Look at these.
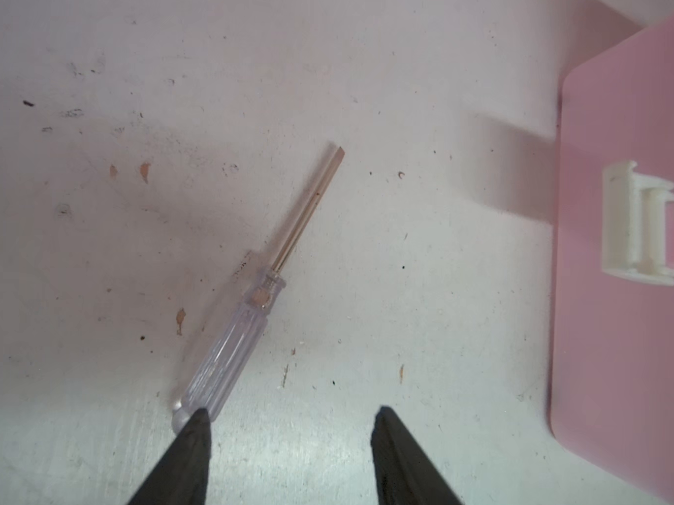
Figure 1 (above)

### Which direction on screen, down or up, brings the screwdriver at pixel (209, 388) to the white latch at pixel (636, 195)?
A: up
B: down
A

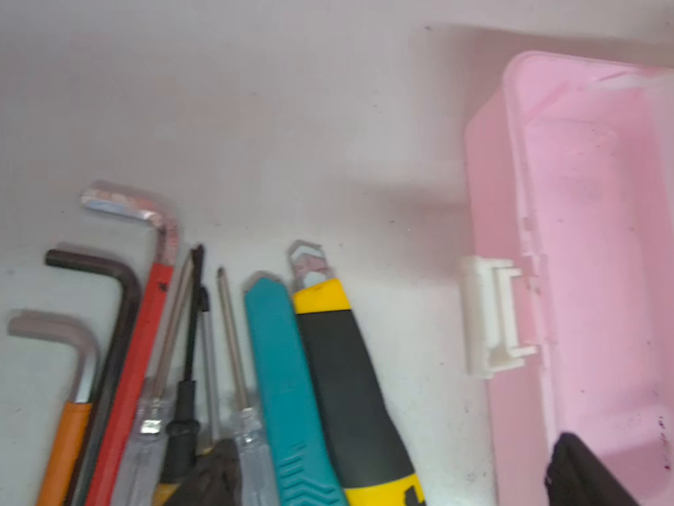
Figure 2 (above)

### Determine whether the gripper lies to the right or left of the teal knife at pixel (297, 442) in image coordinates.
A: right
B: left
A

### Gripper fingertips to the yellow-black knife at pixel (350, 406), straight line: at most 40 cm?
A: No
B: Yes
B

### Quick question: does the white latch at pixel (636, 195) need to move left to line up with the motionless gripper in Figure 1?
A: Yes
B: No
A

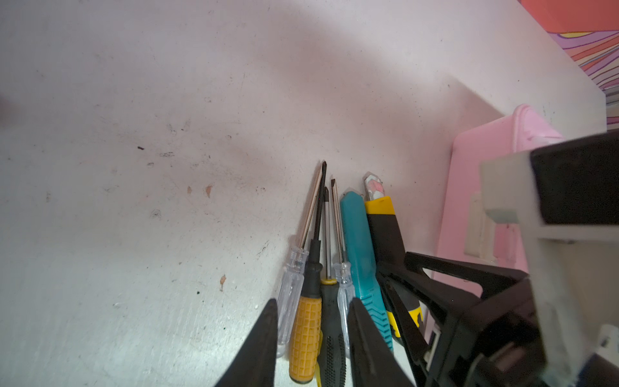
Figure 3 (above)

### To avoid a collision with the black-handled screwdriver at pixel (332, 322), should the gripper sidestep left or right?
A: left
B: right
A

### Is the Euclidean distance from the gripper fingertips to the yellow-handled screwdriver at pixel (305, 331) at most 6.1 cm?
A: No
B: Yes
A

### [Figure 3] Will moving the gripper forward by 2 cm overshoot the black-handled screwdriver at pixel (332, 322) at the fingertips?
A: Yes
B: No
B

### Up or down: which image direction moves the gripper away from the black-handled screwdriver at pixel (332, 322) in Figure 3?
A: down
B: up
B

